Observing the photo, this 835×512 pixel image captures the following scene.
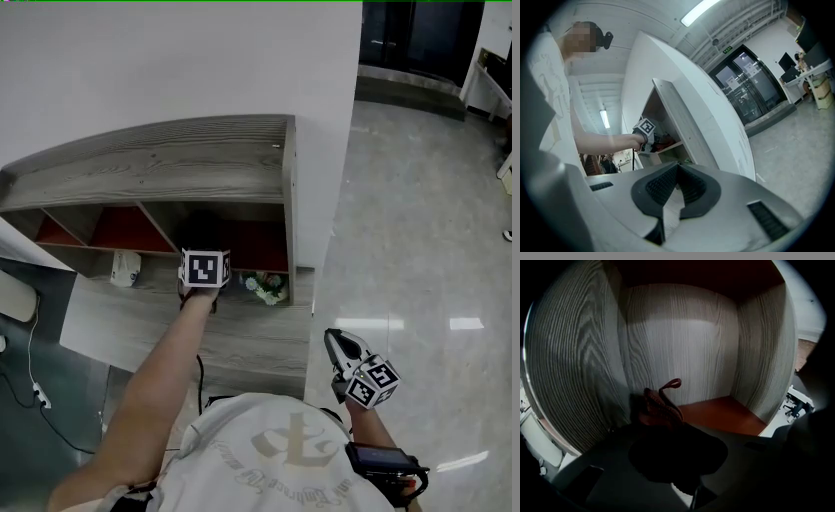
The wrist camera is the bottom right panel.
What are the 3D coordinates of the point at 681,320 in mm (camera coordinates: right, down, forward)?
(7, -126, 116)

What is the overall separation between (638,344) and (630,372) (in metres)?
0.056

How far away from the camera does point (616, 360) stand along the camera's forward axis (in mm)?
104

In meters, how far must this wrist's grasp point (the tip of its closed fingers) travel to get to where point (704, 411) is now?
0.077

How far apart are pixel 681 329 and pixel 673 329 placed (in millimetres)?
14

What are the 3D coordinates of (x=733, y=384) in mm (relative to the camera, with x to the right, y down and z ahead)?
(165, -3, 189)

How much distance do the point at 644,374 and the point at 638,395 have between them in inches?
2.10

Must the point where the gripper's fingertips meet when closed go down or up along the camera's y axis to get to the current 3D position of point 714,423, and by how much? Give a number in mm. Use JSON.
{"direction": "down", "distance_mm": 24}

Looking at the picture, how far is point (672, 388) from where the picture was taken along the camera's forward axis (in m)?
0.167

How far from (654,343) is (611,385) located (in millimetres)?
102

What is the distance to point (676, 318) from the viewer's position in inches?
4.47

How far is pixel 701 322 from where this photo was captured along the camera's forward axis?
12.2cm

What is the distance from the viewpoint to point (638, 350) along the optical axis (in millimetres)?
123

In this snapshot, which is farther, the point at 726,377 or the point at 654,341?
the point at 726,377

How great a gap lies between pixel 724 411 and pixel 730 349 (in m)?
0.157

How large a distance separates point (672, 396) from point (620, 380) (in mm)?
116

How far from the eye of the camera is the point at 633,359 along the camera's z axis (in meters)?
0.127

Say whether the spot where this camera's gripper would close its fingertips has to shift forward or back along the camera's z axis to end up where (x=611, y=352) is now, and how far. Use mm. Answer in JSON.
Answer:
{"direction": "back", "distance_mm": 21}

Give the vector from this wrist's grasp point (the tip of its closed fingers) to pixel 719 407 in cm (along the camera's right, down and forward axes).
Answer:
(10.0, 0.2, 6.1)

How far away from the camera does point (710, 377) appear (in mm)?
176

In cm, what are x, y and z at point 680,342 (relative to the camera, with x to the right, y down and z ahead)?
(0.5, -8.6, 13.3)

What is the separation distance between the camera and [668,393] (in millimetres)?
169

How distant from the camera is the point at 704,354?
151 mm

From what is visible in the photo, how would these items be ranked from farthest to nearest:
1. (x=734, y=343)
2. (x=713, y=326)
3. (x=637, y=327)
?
(x=734, y=343) → (x=713, y=326) → (x=637, y=327)

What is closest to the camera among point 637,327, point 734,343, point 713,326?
point 637,327

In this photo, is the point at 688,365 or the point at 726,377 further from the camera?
the point at 726,377

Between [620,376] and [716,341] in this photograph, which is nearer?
[620,376]
